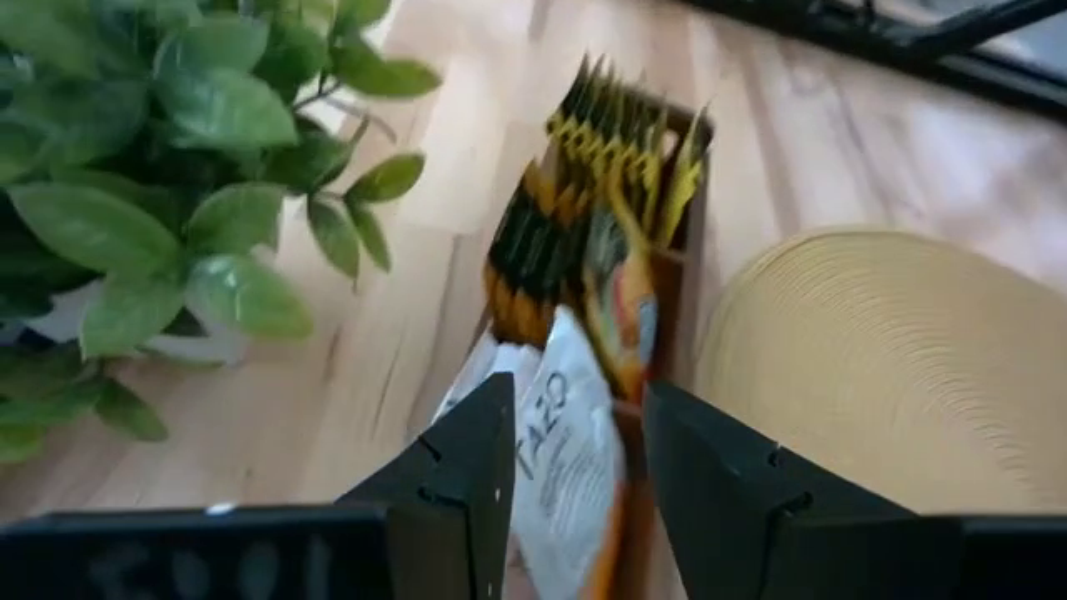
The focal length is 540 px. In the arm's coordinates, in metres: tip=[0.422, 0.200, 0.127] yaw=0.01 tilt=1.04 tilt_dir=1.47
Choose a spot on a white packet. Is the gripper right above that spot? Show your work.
White packet: at (569, 444)
Where the gripper would land: (547, 480)
Offset right in the image: about 0.006 m
Offset up in the image: about 0.011 m
Image right, in the arm's axes = (cos(yaw), sin(yaw)) = (cos(0.01), sin(0.01)) = (1.000, 0.010)
Image up, in the arm's axes = (-sin(yaw), cos(yaw)) = (-0.010, 1.000)
Move = offset right * image right + offset up * image up = 0.006 * (1.000, 0.010) + 0.011 * (-0.010, 1.000) = (0.006, 0.011) m
New position = tip + move = (0.422, 0.200) + (0.006, 0.011) = (0.428, 0.211) m
Length of the move = sqrt(0.006^2 + 0.011^2) = 0.013 m
Lined up (within 0.02 m)? 0.013 < 0.02, so yes
